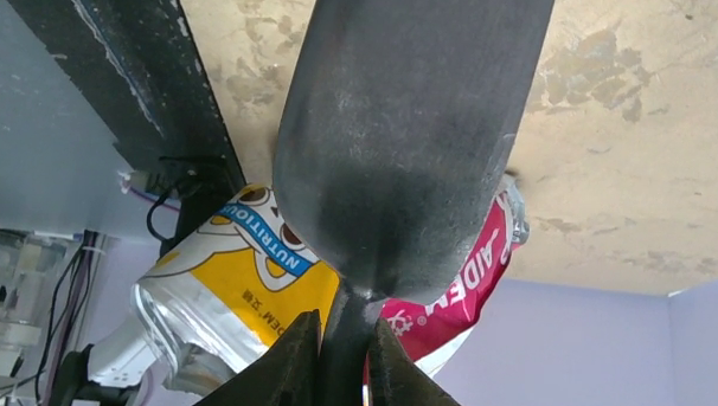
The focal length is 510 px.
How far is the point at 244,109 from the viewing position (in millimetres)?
452

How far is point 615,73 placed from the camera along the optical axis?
0.35 meters

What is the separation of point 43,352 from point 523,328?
84.5 centimetres

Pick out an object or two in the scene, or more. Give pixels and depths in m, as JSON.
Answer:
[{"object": "metal scoop", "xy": [408, 103], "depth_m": 0.101}]

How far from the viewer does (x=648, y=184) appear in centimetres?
49.7

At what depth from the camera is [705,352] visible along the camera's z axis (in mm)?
803

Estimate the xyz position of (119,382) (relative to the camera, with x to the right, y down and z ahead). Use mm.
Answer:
(-313, 235, 654)

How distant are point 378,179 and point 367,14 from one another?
0.104ft

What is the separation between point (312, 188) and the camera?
10.9 cm

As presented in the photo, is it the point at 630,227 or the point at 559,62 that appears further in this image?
the point at 630,227

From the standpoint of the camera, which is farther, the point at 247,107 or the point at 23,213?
the point at 23,213

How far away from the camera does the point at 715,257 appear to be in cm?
67.5

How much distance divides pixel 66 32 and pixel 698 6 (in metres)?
0.40

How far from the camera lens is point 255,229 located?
36.5 cm

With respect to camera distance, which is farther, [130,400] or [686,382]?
[686,382]

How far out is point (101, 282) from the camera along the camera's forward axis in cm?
87.8

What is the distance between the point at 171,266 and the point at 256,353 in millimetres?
83

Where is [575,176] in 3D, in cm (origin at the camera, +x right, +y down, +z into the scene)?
(21.4, -2.5, 50.0)
